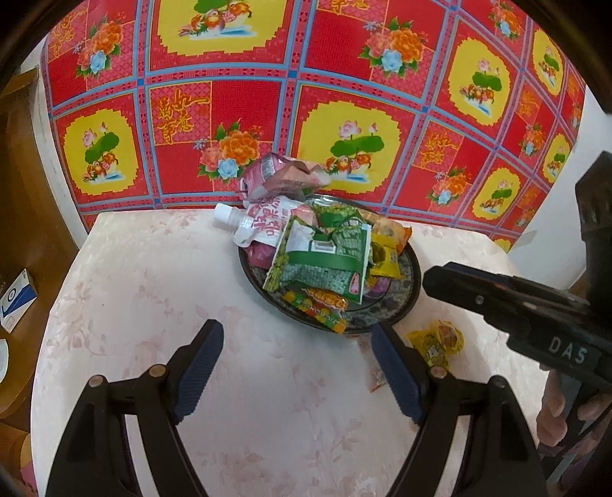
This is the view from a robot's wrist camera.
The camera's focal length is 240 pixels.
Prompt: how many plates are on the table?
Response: there's one plate on the table.

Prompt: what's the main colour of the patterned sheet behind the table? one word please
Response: red

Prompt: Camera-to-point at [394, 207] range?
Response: 293 mm

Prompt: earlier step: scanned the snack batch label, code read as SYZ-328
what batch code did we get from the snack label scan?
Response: the batch code was SYZ-328.

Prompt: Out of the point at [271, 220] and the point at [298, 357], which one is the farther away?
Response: the point at [271, 220]

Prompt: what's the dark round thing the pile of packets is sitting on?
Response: a plate

